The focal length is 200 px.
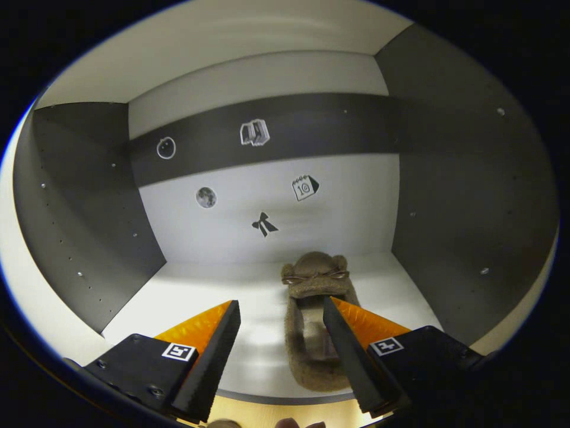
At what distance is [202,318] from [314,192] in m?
0.256

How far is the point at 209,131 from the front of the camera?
0.889 ft

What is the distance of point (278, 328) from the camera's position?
0.197 m

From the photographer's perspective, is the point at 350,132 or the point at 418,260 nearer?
the point at 418,260

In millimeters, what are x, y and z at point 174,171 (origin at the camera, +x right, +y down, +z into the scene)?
(-200, -90, 298)

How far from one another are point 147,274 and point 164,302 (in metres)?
0.108

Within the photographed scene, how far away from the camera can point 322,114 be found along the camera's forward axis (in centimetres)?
25.5

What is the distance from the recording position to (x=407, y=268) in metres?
0.259

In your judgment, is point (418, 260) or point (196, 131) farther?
point (196, 131)

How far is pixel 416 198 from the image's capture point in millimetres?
231

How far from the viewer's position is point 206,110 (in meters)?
0.257

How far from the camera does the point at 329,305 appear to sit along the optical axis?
0.131m

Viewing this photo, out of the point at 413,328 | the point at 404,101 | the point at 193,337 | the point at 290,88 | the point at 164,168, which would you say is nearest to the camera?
the point at 193,337

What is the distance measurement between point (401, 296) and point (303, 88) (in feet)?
1.262

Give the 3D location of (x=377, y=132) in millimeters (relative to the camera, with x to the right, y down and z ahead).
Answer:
(152, -151, 256)

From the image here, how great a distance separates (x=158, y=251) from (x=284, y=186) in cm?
32.6

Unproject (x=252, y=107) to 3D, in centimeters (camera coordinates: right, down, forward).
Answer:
(-5.0, -19.3, 25.5)

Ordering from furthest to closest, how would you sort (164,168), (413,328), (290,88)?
(164,168)
(290,88)
(413,328)

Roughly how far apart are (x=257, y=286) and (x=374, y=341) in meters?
0.243

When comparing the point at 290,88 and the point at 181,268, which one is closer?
the point at 290,88

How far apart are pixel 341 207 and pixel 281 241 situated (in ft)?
0.411

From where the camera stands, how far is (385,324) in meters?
0.087

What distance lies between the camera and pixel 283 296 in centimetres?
25.8
